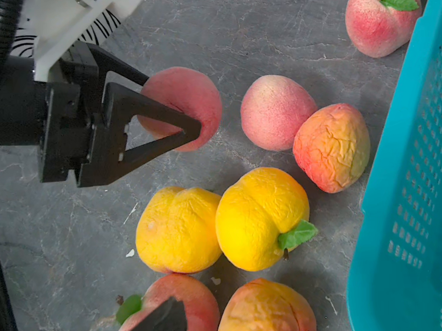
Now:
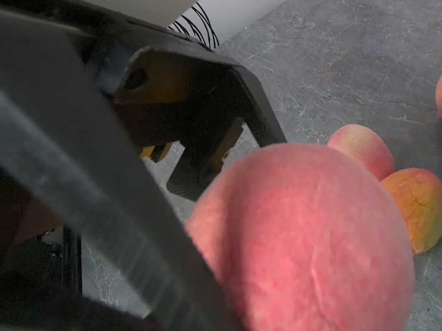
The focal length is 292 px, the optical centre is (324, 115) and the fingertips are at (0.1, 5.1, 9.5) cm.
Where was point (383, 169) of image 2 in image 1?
[301, 114]
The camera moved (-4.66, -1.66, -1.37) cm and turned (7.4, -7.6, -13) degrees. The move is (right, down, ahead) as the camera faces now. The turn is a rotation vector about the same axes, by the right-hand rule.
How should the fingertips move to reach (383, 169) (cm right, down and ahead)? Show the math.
In image 1: (301, 114)
Lens distortion: small
Without the rotation = (301, 114) rotated by (-7.4, 7.6, 13) degrees = (336, 151)
Parallax in x = 336 - 383 = -47 px
Pixels from centre = 336 - 324 = 12 px
Depth = (focal length * move right - pixels from centre * move ahead) / parallax = (292 * (-4.66) - 12 * (-1.37)) / (-47) = (-1360.72 - (-16.44)) / (-47) = -1344.28 / (-47) = 28.6 cm
Right of the camera ~ 5.7 cm
Down from the camera ~ 4.9 cm
Offset = (right, down, depth) - fingertips = (5.7, 4.9, 28.6) - (0.1, 5.1, 9.5) = (5.6, -0.2, 19.1) cm
Between the fingers? no
